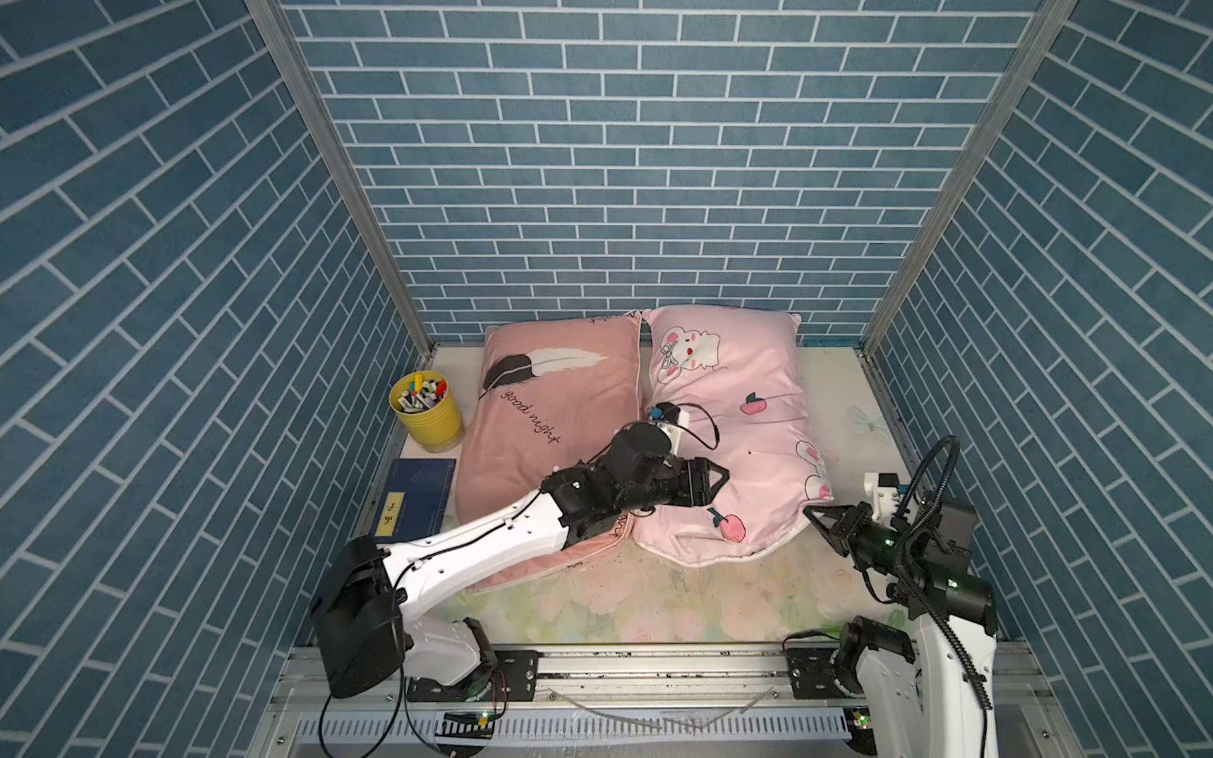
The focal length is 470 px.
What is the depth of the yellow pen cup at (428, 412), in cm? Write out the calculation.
Edges: (408, 372), (448, 453)
Real span: about 19.2 cm
Span in pixels = sqrt((448 - 408)^2 + (453 - 372)^2) = 90 px
Depth = focal length * real span / span in pixels = 470 * 19.2 / 90 = 100.3 cm
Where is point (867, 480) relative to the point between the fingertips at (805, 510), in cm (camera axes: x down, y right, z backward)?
-5.5, 8.6, 2.9
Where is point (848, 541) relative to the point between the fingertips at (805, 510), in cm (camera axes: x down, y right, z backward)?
1.4, 2.1, 10.6
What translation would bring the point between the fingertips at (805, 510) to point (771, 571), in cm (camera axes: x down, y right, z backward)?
13.8, -2.5, -10.1
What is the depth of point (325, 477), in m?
0.857
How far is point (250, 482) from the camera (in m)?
0.688
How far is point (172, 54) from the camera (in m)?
0.570
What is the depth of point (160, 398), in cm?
55.5
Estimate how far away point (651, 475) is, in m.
0.580
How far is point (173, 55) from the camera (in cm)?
57.0
